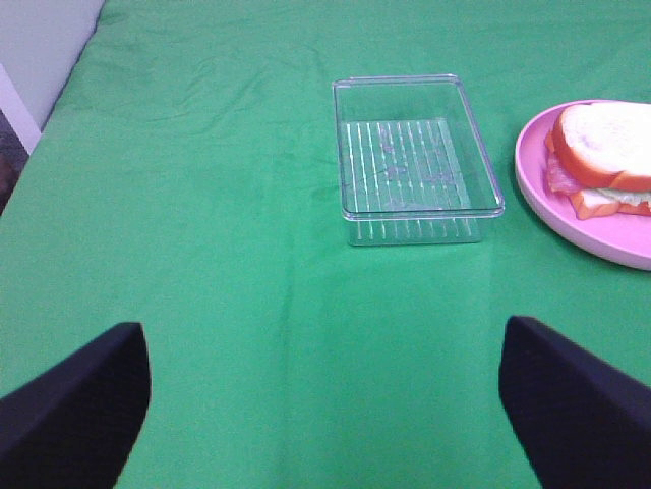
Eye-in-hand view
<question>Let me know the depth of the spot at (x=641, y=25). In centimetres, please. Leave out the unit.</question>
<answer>68.3</answer>
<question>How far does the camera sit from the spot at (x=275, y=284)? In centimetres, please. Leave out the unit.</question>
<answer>42.3</answer>
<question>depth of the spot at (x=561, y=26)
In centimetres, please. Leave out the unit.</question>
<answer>68.3</answer>
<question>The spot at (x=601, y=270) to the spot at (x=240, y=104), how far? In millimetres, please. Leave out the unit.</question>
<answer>405</answer>
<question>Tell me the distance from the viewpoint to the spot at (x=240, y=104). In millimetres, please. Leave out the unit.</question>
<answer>581</answer>
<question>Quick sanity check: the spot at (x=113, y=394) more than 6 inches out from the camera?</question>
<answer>No.</answer>
